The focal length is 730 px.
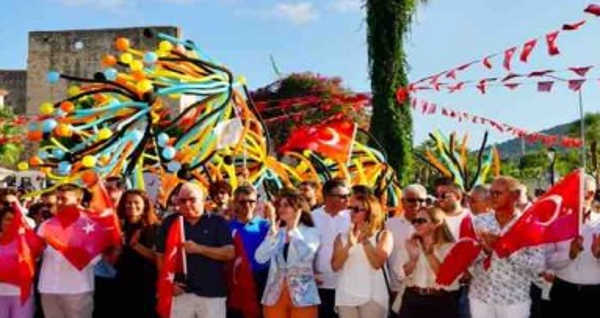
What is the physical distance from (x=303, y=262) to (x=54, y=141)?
4172mm

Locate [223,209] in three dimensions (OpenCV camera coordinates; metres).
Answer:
(-0.75, 0.49, 7.13)

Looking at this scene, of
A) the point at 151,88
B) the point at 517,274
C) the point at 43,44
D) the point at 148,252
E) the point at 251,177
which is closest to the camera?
the point at 517,274

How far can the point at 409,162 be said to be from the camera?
1985cm

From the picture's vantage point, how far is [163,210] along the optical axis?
9.82 meters

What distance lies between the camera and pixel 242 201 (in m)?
6.23

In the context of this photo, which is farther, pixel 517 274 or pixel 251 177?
pixel 251 177

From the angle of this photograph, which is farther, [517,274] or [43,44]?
[43,44]

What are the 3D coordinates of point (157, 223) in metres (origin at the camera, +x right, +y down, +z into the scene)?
(-1.31, 0.59, 6.64)

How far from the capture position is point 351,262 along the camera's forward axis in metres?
5.65

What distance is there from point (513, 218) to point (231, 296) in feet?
8.27

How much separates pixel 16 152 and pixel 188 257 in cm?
3497

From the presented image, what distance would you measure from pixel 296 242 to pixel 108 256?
1872 mm

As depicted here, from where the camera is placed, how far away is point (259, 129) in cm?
1057

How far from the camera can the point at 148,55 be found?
8383mm

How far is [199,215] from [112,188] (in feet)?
7.45

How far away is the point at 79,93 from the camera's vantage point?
8.60 m

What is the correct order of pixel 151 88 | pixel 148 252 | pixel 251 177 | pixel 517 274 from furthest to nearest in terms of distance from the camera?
pixel 251 177
pixel 151 88
pixel 148 252
pixel 517 274

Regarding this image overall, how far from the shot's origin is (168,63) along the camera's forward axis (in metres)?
9.00

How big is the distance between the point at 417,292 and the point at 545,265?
950 millimetres

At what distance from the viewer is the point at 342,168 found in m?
11.2

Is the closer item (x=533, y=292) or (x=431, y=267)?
(x=431, y=267)

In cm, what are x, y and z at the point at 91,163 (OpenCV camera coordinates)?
(-220, 5, 767)
